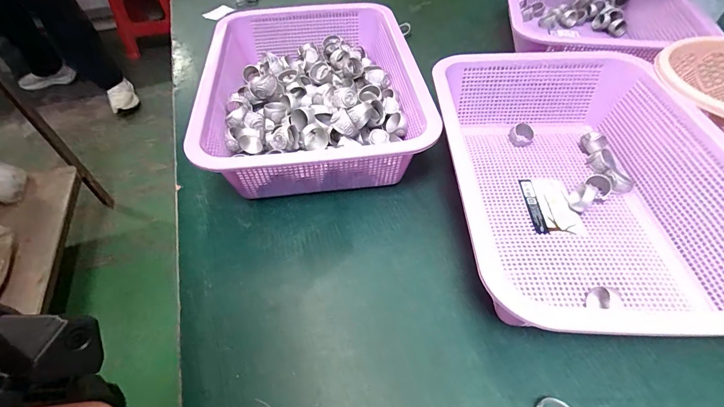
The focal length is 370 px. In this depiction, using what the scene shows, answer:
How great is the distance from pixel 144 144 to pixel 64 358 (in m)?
1.363

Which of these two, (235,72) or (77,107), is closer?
(235,72)

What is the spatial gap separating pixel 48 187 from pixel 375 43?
1073 millimetres

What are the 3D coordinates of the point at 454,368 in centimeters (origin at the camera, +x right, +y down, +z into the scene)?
(6.6, 11.9, 26.8)

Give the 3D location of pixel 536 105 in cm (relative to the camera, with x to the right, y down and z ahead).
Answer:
(20.2, -11.3, 43.3)

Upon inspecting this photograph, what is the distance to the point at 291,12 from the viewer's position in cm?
48.1

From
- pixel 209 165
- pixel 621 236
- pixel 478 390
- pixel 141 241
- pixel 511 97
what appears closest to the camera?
pixel 478 390

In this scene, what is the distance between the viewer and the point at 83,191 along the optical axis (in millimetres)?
1198

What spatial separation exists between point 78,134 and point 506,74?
162.0 centimetres

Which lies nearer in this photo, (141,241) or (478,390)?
(478,390)

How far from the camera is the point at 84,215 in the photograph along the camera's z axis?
3.865 ft

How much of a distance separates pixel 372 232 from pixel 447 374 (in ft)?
0.456

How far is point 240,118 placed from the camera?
36.9 centimetres

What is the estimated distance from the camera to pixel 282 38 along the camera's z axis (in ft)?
1.632

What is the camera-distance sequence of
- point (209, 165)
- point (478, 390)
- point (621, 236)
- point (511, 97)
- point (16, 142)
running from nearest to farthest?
point (478, 390) → point (209, 165) → point (621, 236) → point (511, 97) → point (16, 142)

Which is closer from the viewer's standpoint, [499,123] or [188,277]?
[188,277]

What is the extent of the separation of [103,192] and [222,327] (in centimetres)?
120.5

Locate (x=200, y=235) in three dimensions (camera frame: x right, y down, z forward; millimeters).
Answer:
(-154, 30, 346)

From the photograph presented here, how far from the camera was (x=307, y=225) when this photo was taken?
0.355m

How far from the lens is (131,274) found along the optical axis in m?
1.101

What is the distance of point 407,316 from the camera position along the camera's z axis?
0.293 meters

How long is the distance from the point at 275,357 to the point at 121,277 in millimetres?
1068

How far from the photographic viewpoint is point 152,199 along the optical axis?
1.205 m
